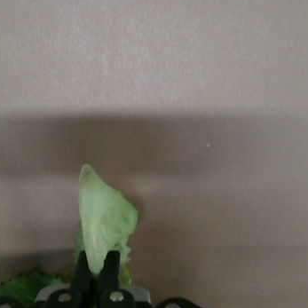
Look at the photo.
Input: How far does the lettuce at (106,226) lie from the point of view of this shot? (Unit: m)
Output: The lettuce at (106,226) sits about 0.150 meters away.
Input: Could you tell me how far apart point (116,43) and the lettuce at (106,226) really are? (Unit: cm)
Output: I get 8.2 centimeters.
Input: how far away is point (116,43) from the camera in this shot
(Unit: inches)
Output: Estimated at 6.1 inches.
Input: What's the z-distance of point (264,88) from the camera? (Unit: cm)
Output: The depth is 16.3 centimeters.
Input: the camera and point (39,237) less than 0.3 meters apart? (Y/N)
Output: Y.
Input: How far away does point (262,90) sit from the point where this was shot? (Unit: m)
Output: Somewhere near 0.163 meters.
